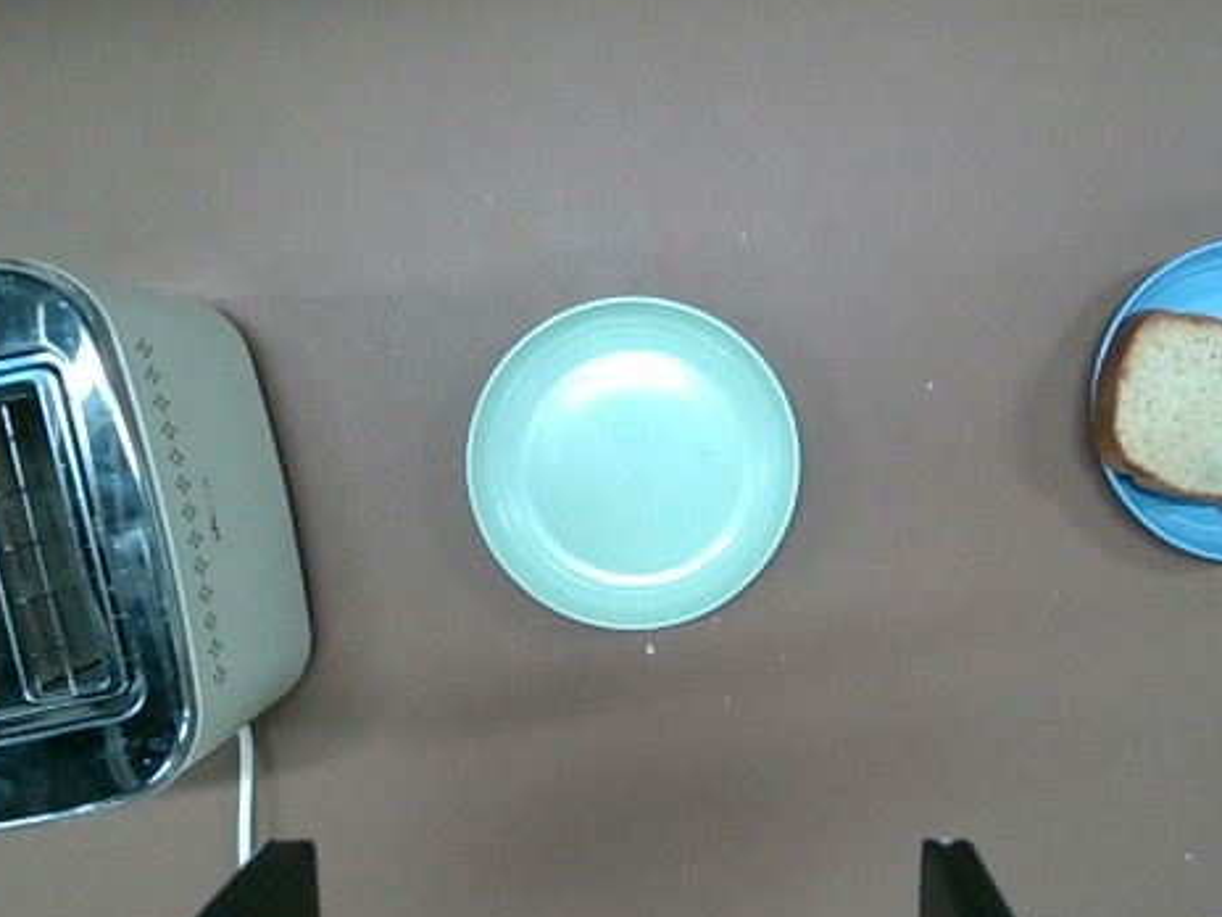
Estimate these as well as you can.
Would taping a card over the right half of the image leave the toaster mostly uncovered?
(A) no
(B) yes
Answer:
B
Is it true that the toaster is anywhere but the left half of the image?
(A) no
(B) yes
Answer:
A
